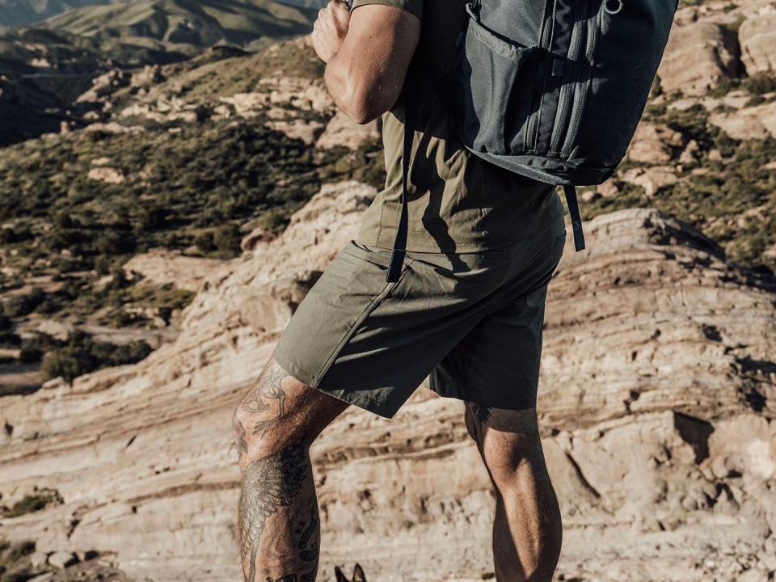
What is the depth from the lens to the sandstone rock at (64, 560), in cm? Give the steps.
Edges: (48, 563), (77, 555)
Real size across the line of sight ≈ 27.9 cm
Size in pixels = √((77 - 48)² + (563 - 555)²) = 30 px
Focal length ≈ 670 px
Distance = focal length × real size / size in pixels = 670 × 27.9 / 30 = 623.1 cm
